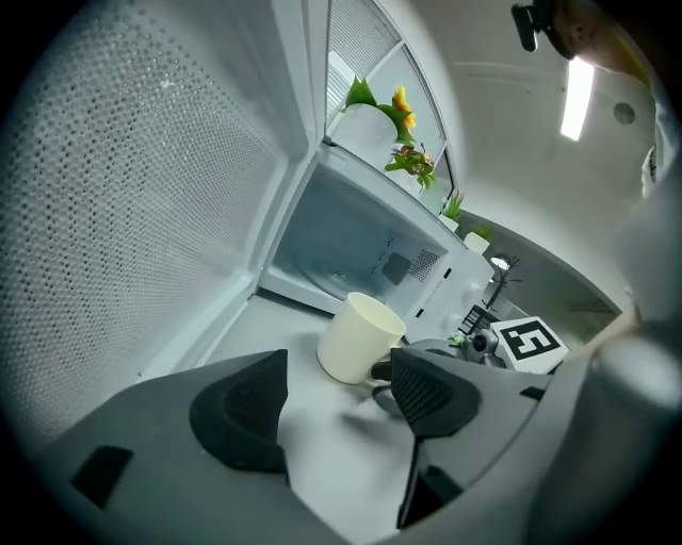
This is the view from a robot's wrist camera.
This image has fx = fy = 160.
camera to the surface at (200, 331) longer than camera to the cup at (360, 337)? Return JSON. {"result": false}
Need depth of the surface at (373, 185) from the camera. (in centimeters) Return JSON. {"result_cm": 21.3}
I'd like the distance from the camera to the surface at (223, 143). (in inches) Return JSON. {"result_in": 2.1}
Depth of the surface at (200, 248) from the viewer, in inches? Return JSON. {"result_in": 3.1}
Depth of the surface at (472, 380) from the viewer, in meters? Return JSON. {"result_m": 0.040}
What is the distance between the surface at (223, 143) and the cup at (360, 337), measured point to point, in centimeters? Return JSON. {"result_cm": 18.0}
